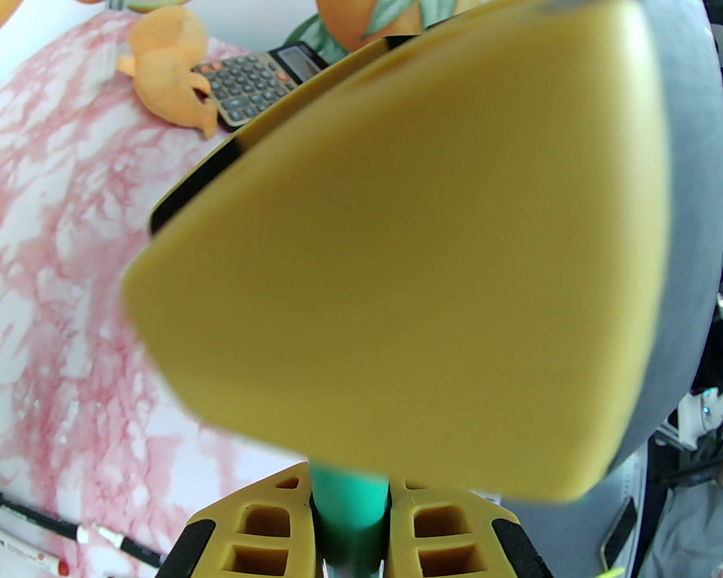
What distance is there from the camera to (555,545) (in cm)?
34.8

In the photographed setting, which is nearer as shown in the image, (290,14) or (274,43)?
(290,14)

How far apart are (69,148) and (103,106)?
80 mm

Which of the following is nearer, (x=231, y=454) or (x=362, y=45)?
(x=231, y=454)

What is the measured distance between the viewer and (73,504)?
18.9 cm

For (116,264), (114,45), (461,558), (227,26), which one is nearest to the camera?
(461,558)

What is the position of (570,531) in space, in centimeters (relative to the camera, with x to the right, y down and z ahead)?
(30.1, 33.2, 36.8)

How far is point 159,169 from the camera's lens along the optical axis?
34.4 centimetres

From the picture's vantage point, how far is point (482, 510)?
6.4 cm

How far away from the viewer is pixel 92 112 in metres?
0.331

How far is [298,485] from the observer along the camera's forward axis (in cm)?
7.7

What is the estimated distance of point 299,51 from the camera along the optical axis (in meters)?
0.479

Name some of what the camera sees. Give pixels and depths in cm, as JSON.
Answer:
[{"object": "green pen", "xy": [347, 508], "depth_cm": 5.9}]

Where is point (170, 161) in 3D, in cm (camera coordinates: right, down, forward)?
(-19.2, -13.7, 35.4)

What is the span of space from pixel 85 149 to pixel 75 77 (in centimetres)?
16.1

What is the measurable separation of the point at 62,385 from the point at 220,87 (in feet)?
1.262

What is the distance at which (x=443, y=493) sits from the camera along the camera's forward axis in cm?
7.2

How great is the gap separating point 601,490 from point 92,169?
79.8cm
